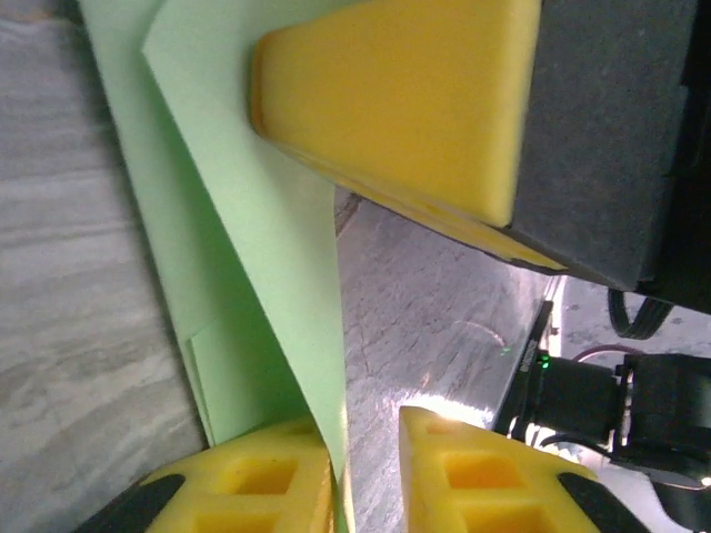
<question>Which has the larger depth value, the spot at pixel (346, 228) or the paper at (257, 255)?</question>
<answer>the spot at pixel (346, 228)</answer>
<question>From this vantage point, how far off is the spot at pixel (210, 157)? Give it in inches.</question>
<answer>2.4 inches</answer>
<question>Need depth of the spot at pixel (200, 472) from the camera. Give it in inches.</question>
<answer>2.5 inches</answer>
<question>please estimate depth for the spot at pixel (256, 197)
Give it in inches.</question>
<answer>2.7 inches</answer>
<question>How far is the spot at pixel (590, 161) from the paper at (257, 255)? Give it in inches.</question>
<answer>2.0 inches</answer>
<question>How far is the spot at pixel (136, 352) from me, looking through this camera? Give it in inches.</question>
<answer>2.4 inches</answer>
